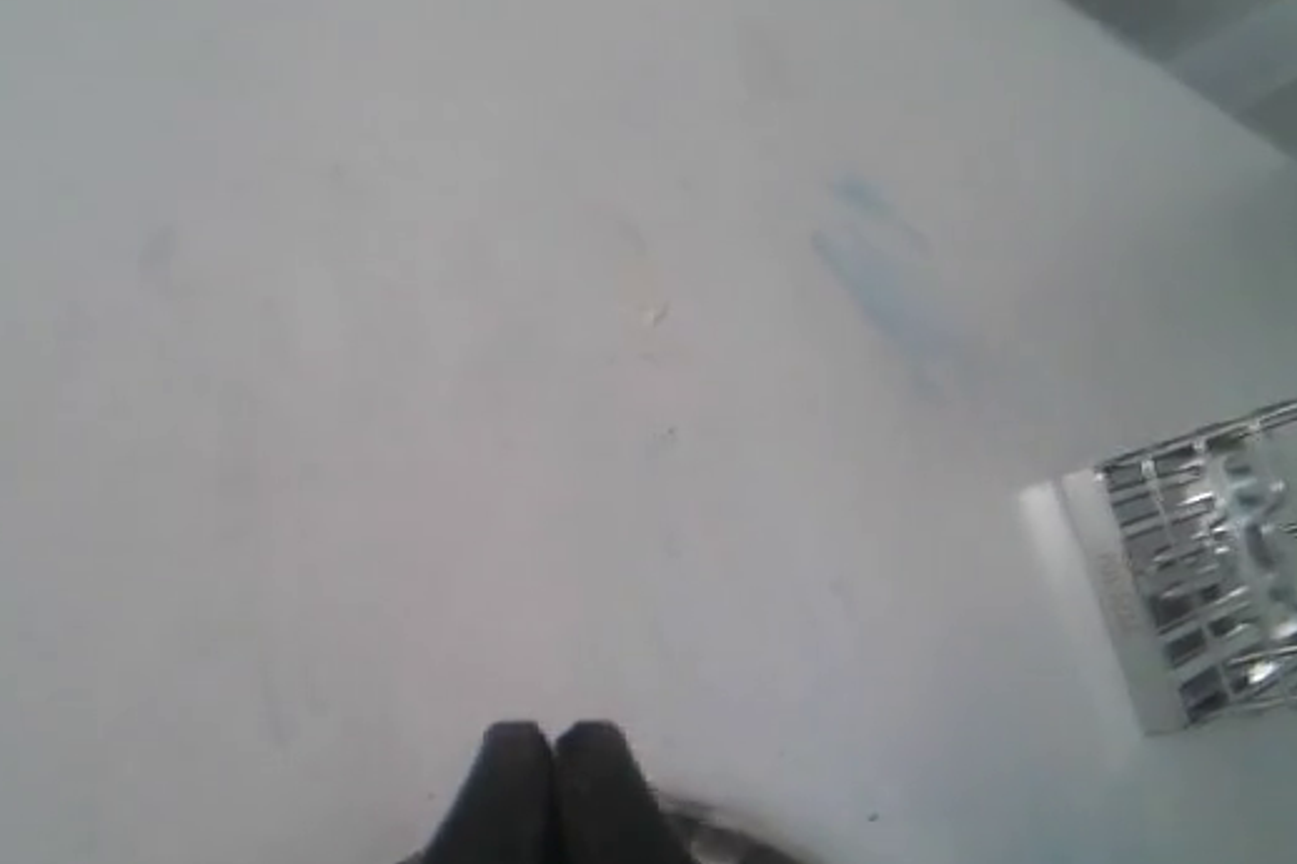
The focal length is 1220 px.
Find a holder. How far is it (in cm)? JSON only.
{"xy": [1215, 567], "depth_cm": 49.6}
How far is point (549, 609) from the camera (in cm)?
29.2
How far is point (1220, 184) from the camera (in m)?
0.72
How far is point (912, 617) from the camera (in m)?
0.38
